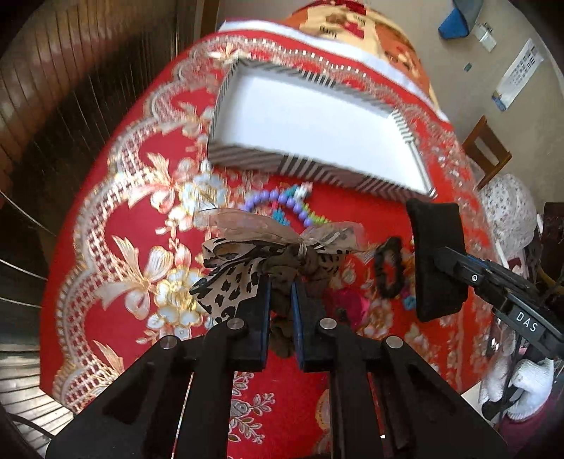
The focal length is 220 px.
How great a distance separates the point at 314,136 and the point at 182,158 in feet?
0.59

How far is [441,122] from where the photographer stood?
465 mm

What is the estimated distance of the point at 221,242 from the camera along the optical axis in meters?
0.12

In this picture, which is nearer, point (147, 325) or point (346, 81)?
point (147, 325)

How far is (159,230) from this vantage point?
0.600 ft

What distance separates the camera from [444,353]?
0.709 ft

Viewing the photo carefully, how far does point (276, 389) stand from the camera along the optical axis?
0.519ft

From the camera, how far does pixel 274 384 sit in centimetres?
15.9

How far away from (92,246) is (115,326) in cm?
8.1

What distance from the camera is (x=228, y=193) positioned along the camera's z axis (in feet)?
0.71

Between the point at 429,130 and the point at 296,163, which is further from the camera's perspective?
the point at 429,130

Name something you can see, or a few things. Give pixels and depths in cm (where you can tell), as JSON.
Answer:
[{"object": "leopard-print bow scrunchie", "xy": [268, 254], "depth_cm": 13.4}, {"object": "wooden chair", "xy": [489, 151]}, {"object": "red embroidered cloth", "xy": [117, 219], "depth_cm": 17.3}, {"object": "purple bead bracelet", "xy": [282, 202]}]

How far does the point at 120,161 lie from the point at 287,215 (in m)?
0.20

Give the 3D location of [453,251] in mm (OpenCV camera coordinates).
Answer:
(137, 16, 129)

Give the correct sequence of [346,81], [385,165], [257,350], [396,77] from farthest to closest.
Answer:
[396,77]
[346,81]
[385,165]
[257,350]

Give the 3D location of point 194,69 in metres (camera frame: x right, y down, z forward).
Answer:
(-0.151, -0.289, 0.287)

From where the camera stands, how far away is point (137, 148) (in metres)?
0.20

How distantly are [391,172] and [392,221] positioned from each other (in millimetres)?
93
